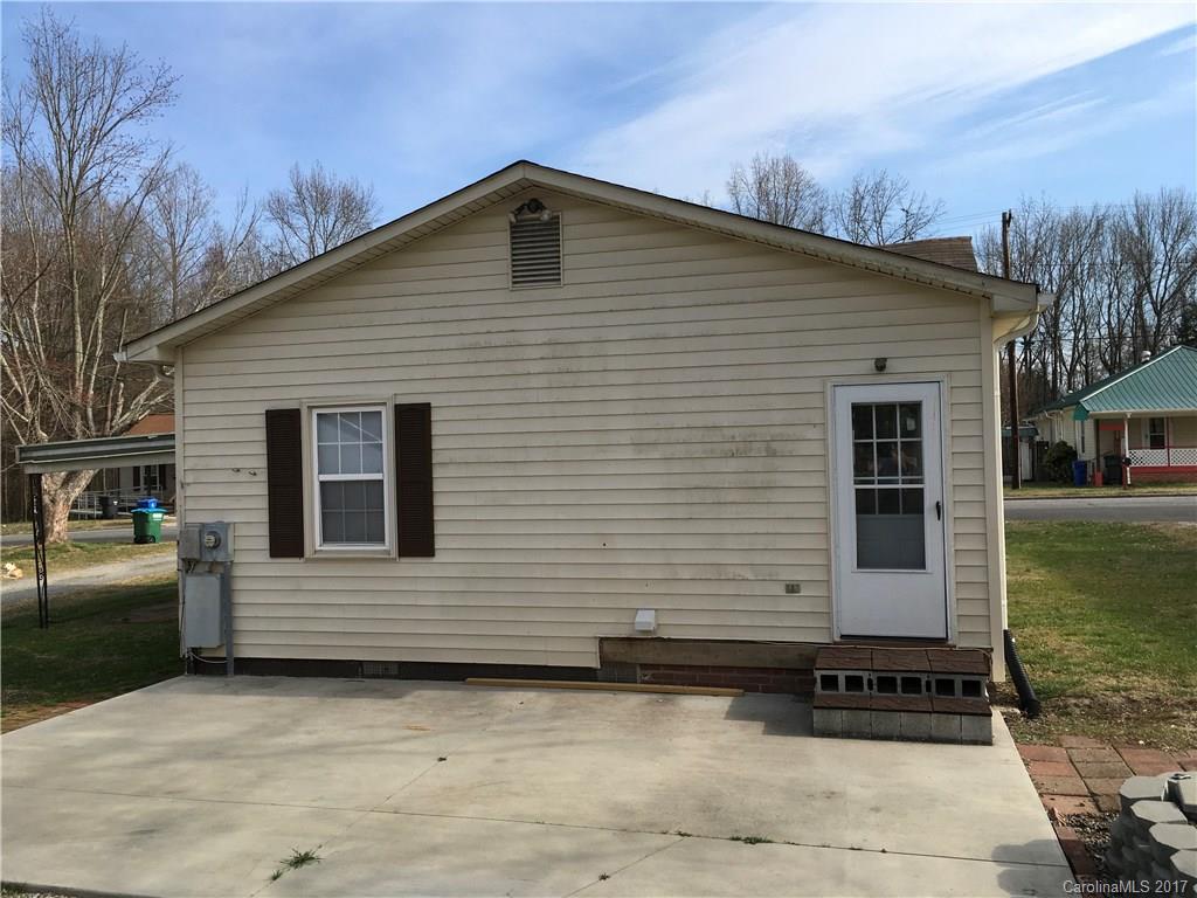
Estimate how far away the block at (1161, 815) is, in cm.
462.6
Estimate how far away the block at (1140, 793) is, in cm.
495.5
